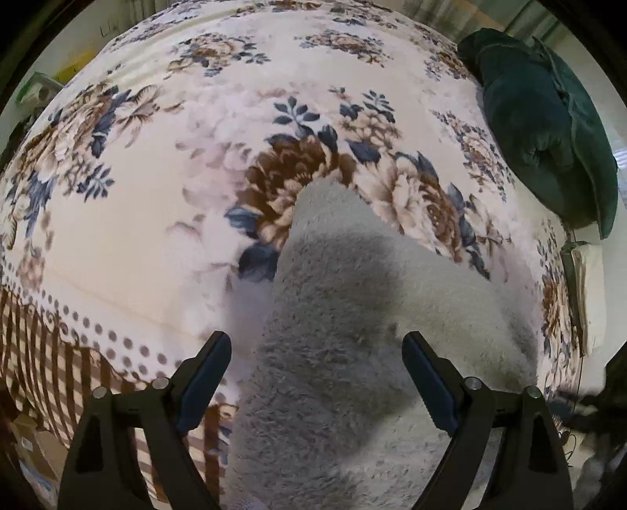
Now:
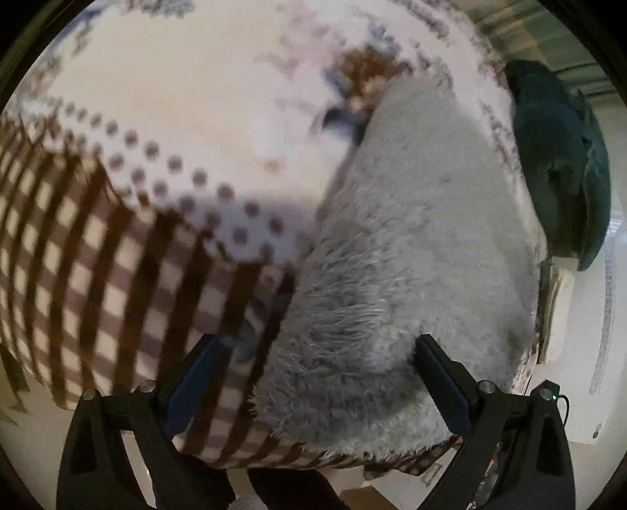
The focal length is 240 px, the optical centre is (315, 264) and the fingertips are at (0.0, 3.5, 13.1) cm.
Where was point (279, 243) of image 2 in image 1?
[227, 390]
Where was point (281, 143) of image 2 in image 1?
[205, 313]
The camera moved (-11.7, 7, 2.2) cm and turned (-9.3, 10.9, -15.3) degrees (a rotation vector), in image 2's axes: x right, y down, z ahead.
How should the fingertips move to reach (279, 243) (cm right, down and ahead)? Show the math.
Match in image 1: (227, 390)
Lens distortion: too large to triangulate
Estimated depth ≈ 16.0 cm
Right of the camera = (x − centre x) × depth / focal length = (279 − 315) × 16.0 / 240 = -2.4 cm
Down from the camera = (y − centre y) × depth / focal length = (243 − 264) × 16.0 / 240 = -1.4 cm
Offset = (right, down, depth) − fingertips = (-2.4, -1.4, 16.0) − (0.0, 3.5, 13.1) = (-2.4, -4.9, 2.9) cm
Between the fingers? no
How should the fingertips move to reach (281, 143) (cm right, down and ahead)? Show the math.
Match in image 1: (205, 313)
Lens distortion: too large to triangulate
Estimated depth ≈ 16.0 cm
Right of the camera ≈ -2.5 cm
Down from the camera ≈ -8.9 cm
Offset = (right, down, depth) − fingertips = (-2.5, -8.9, 16.0) − (0.0, 3.5, 13.1) = (-2.5, -12.4, 2.9) cm
Between the fingers? no
